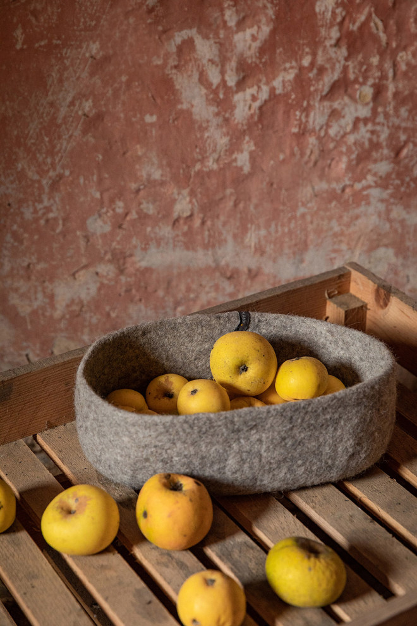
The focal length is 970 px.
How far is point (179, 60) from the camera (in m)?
1.28
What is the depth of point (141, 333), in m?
1.01
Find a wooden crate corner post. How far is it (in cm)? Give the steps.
Pixel: (346, 310)
Opposite edges: (326, 301), (366, 320)
Span in the image = √((366 − 326)² + (320 − 301)²) = 44 px
Real span ≈ 5.5 cm
Depth = focal length × real span ÷ span in the image = 970 × 5.5 ÷ 44 = 121.2 cm
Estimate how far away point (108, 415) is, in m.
0.89
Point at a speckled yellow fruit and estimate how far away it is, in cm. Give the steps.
Pixel: (305, 572)
Opposite edges: (266, 556), (344, 588)
Span in the image = √((344 − 266)² + (588 − 556)²) = 84 px
Real span ≈ 7.0 cm
Depth = focal length × real span ÷ span in the image = 970 × 7.0 ÷ 84 = 80.8 cm
